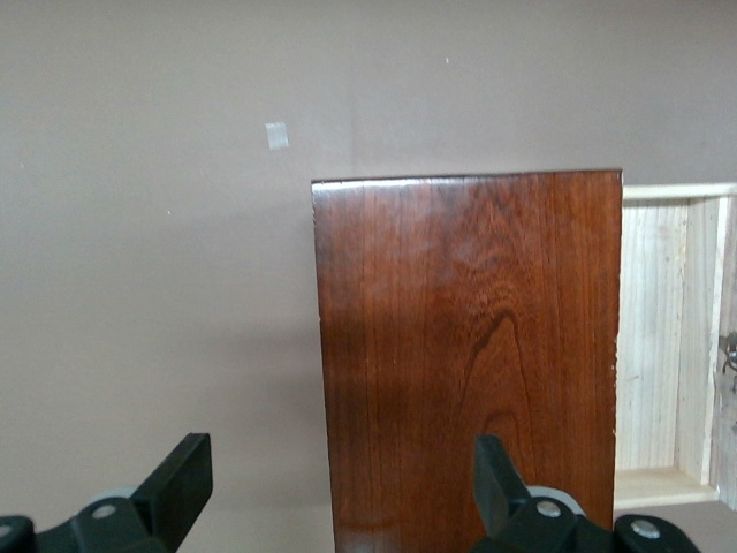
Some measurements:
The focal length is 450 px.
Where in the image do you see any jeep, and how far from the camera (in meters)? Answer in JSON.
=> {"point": null, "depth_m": null}
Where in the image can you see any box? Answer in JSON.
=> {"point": [465, 347]}
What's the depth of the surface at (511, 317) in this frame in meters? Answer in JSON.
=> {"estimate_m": 0.377}
